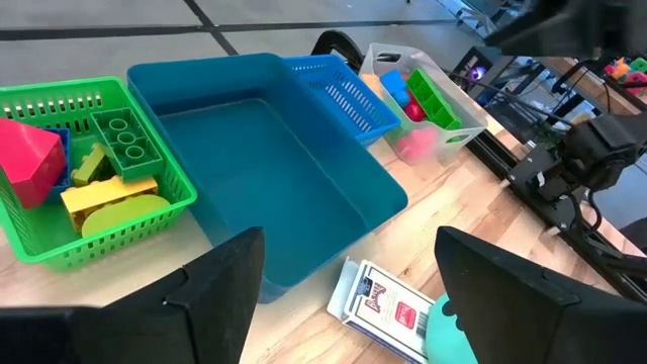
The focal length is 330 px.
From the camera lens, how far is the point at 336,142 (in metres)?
0.393

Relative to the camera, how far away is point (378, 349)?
0.303 metres

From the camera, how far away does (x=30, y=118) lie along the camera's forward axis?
0.892 ft

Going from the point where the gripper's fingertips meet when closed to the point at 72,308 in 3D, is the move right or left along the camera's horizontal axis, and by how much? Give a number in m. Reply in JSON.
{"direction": "left", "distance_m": 0.038}

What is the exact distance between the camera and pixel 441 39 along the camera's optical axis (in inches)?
144.49

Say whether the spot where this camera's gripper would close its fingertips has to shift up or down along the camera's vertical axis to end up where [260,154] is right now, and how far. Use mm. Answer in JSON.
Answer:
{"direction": "up", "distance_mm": 56}

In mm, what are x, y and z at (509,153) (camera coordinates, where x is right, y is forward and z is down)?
(347, 616, -60)

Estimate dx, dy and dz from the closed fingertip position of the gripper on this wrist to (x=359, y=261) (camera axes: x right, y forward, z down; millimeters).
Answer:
(27, 246, 64)

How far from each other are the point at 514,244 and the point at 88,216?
521mm

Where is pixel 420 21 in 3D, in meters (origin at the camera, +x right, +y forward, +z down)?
(1.083, 3.726, -1.872)

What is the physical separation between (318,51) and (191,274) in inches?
23.58

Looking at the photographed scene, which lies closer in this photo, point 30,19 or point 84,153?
point 84,153

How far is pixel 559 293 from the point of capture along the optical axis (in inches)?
2.46

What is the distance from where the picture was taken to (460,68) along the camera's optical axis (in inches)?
92.72

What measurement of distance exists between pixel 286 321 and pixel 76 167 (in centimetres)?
23.2

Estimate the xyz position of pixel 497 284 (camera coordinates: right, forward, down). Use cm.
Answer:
(4.0, 7.5, 2.3)

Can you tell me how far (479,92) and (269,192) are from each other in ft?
6.172

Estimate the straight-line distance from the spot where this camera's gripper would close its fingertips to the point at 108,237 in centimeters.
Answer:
20.5

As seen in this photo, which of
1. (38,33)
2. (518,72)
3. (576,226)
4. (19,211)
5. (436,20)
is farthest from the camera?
(436,20)

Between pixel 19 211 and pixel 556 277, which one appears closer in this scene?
pixel 556 277

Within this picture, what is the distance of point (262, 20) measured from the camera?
2361 mm

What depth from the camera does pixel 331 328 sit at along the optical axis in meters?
0.297

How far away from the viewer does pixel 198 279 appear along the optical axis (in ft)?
0.223

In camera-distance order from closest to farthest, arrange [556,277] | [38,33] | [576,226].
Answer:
[556,277]
[576,226]
[38,33]

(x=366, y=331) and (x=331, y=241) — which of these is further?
(x=331, y=241)

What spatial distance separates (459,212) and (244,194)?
0.312 metres

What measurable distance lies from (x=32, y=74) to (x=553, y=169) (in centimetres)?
183.1
